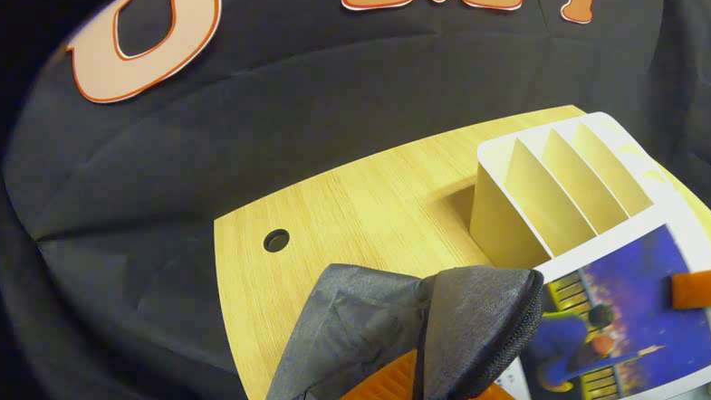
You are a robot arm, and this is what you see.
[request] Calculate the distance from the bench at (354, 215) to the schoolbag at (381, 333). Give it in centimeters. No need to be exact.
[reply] ~28cm
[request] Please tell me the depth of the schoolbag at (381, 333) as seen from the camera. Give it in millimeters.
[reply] ~346mm
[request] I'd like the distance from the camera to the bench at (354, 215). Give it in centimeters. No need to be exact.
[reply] ~56cm
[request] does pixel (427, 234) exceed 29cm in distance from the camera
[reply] yes
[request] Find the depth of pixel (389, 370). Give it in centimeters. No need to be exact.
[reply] ~10cm
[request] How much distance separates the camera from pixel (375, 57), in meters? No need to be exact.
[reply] ~0.48m
